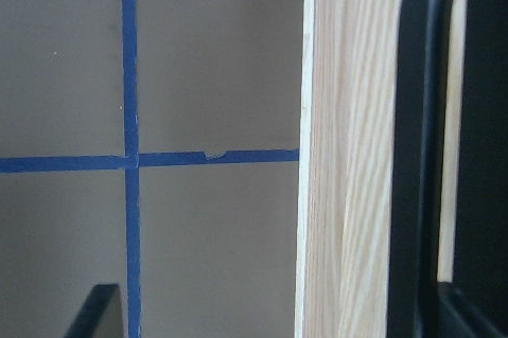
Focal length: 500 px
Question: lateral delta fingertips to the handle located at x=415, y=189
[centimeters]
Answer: right by 3.7

